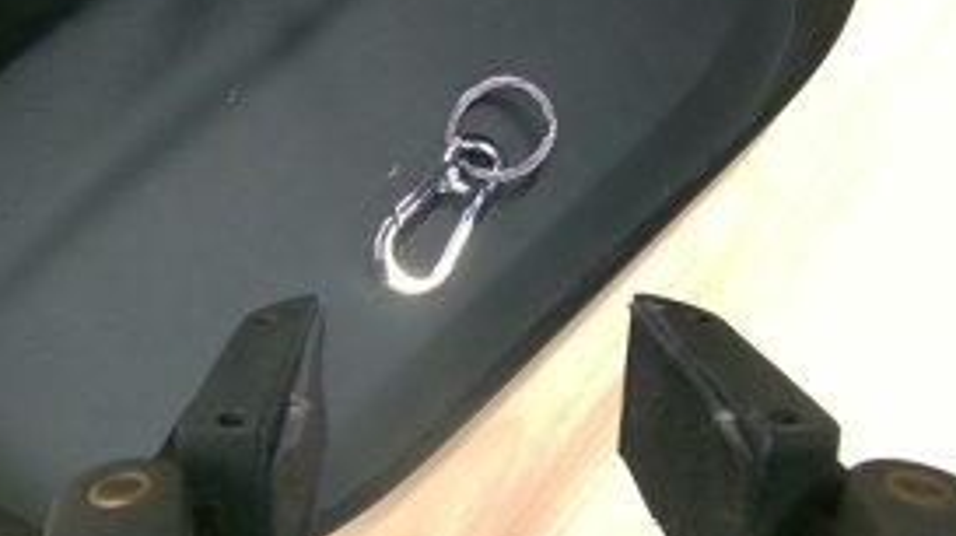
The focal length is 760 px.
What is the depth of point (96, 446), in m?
0.189
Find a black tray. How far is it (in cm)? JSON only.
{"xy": [131, 138], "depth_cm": 20.3}
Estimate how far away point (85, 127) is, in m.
0.202
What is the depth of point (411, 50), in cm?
21.7
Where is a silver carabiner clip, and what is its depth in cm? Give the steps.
Pixel: (470, 176)
Opposite edges: (401, 294), (530, 81)
Size in pixels = √((530 − 401)² + (294 − 81)²) = 249 px
Physical size ≈ 7.1 cm
Depth = focal length × physical size / size in pixels = 760 × 7.1 / 249 = 21.7 cm
